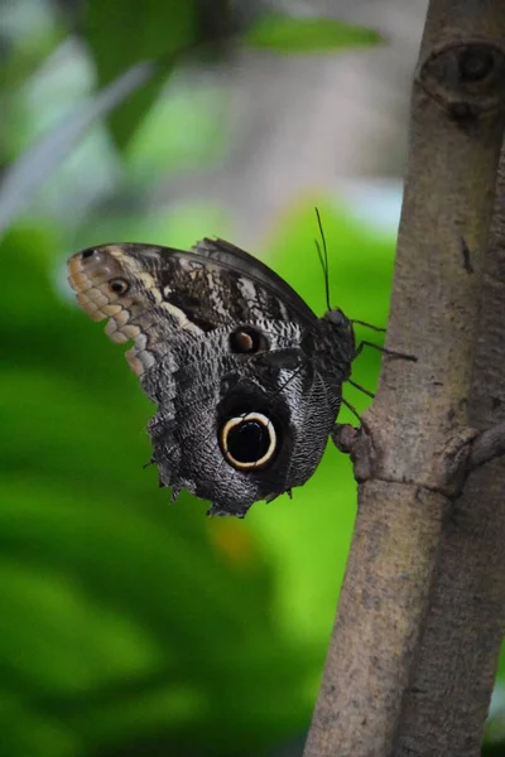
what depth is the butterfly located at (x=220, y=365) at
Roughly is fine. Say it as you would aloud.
forty-one centimetres
